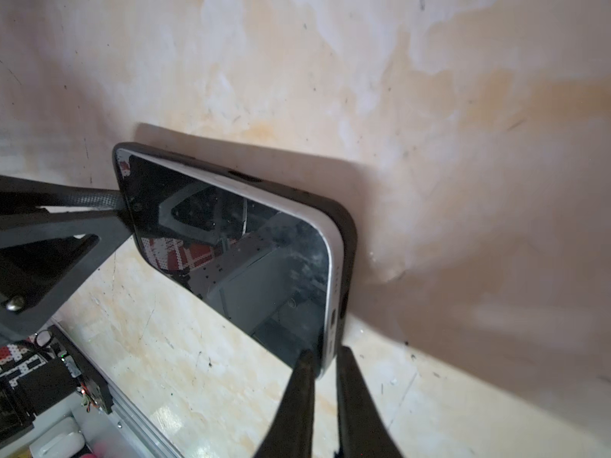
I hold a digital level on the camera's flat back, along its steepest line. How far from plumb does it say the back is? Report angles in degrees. 50
